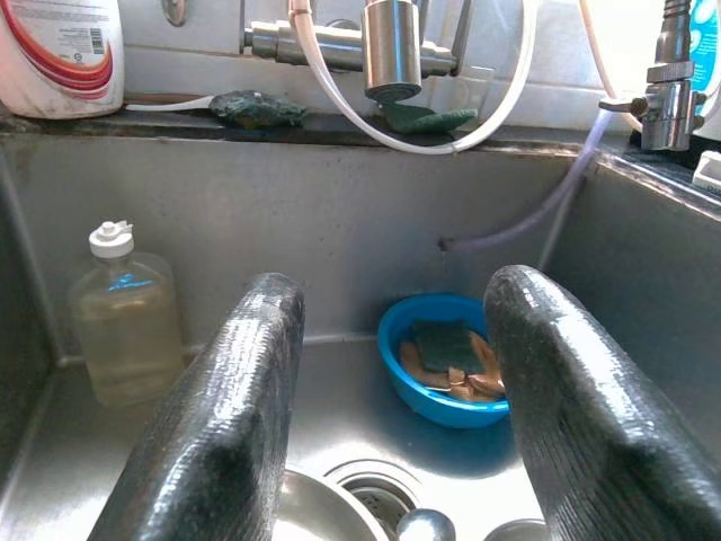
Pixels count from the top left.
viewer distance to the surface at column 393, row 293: 46.5 cm.
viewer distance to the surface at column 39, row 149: 31.3 cm.
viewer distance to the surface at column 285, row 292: 8.9 cm.
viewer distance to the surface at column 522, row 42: 42.0 cm.
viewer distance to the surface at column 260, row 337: 6.9 cm.
